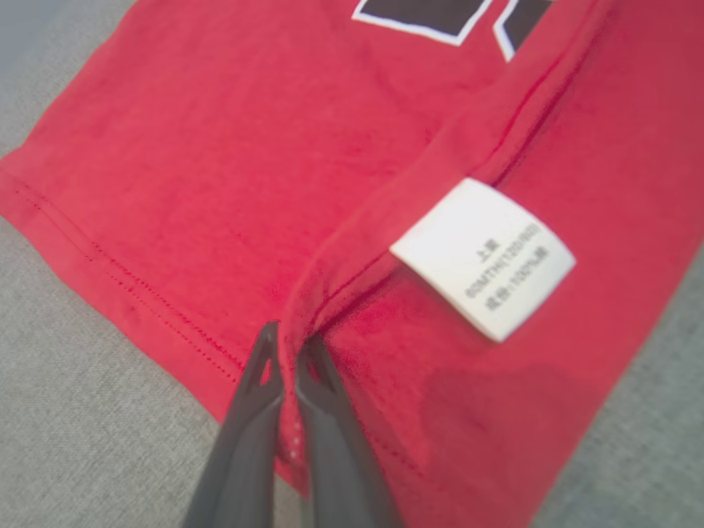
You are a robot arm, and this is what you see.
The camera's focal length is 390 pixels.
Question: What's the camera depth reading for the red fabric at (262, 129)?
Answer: That's 0.138 metres.

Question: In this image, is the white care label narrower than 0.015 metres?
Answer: No.

